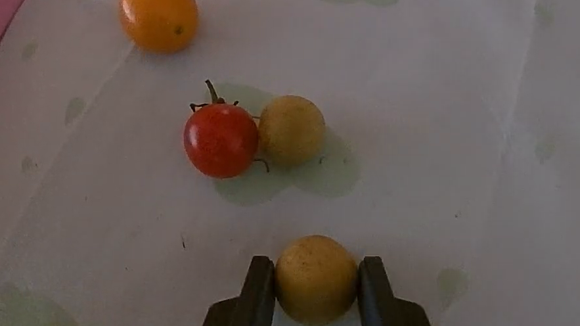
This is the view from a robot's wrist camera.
1. What's the grasp width for the red tomato @ (x=221, y=140), in inches? Use a full sentence.
The physical width of the red tomato @ (x=221, y=140) comes out to 1.0 inches.
2. Checking: how far is the small tan round fruit @ (x=314, y=294) from my camera right now, in inches? Use a full sentence.
Along the camera's viewing axis, the small tan round fruit @ (x=314, y=294) is 4.3 inches out.
3. Say the depth of the cloud-print tablecloth @ (x=521, y=96). I need it in inches. Use a full sentence.
The camera is separated from the cloud-print tablecloth @ (x=521, y=96) by 5.8 inches.
